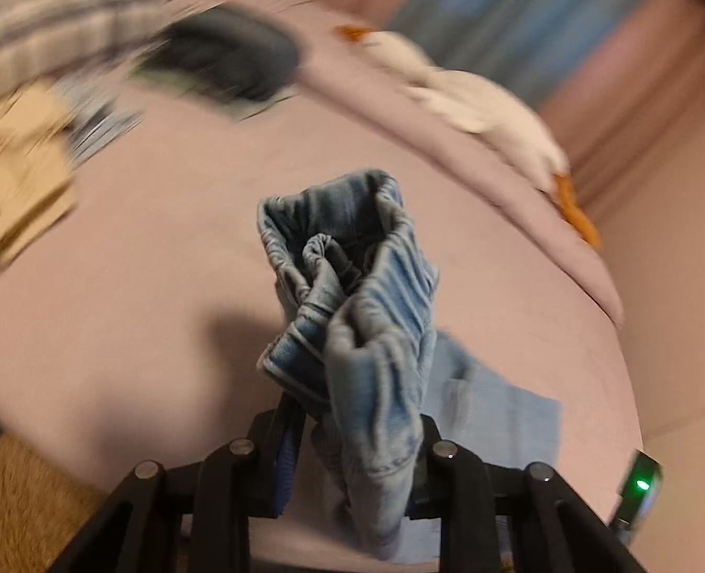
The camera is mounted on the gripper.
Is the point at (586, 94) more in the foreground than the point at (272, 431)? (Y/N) N
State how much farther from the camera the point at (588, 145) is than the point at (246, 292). Around 931 mm deeper.
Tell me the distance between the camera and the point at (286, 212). The depth is 112 mm.
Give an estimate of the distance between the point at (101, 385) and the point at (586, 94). ~1832 mm
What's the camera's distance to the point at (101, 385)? About 155 mm.
